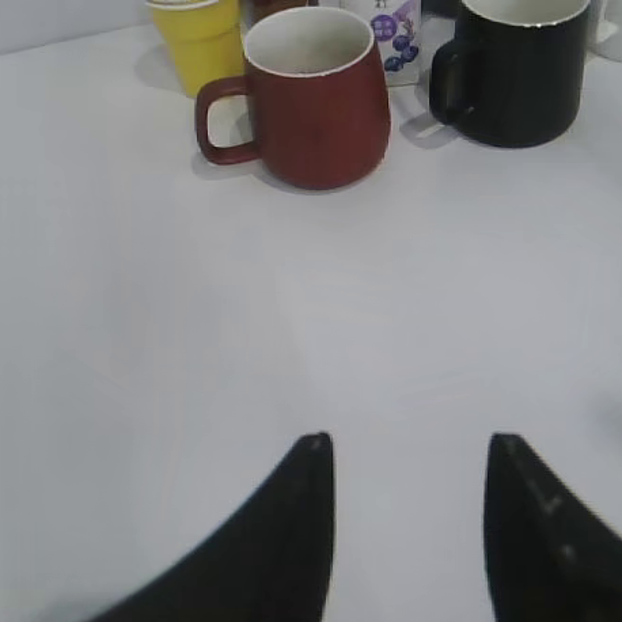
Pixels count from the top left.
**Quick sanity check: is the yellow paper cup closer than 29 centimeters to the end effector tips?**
no

